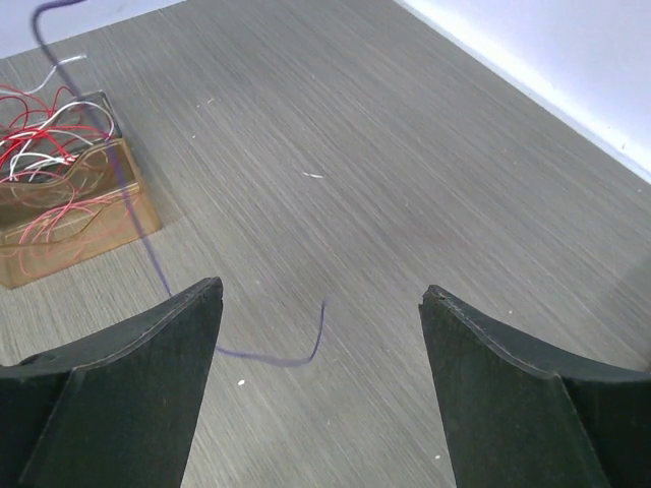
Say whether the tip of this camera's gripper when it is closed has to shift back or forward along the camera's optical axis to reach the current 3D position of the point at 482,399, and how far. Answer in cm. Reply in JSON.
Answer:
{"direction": "back", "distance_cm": 5.6}

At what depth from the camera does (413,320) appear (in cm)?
37.7

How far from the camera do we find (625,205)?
1.493 ft

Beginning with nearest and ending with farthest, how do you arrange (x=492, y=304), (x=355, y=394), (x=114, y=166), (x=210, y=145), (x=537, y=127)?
(x=355, y=394) → (x=492, y=304) → (x=114, y=166) → (x=210, y=145) → (x=537, y=127)

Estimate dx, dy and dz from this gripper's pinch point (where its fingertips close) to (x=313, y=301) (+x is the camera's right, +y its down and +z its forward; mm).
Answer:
(-10, 38, 235)

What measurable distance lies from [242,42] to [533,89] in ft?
1.41

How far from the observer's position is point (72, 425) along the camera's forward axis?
2.52 inches

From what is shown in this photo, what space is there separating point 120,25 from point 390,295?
58.4cm

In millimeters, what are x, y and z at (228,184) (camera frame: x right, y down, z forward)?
(-113, -67, 454)

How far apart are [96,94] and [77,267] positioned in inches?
7.52

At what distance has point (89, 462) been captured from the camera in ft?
0.23

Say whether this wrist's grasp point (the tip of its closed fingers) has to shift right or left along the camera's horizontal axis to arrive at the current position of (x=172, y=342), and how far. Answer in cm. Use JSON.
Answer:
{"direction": "left", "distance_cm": 3.8}

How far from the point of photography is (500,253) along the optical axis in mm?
418

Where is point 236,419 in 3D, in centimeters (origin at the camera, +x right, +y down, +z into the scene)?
(-7.5, 14.6, 32.9)

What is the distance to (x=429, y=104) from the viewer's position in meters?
0.53

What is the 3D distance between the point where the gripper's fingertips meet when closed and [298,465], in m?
0.23

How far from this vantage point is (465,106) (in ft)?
1.75

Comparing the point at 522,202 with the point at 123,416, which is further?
the point at 522,202

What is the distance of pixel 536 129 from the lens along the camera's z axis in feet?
1.69

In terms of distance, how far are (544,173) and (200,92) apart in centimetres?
45.2

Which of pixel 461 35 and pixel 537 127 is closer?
pixel 537 127

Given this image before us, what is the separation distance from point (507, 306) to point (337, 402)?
18.9cm

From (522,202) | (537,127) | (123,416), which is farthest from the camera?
(537,127)

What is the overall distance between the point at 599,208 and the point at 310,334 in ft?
1.18

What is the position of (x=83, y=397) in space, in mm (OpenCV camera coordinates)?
(-41, 26, 67)

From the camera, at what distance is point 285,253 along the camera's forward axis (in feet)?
1.35

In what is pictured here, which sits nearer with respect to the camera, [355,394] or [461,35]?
[355,394]
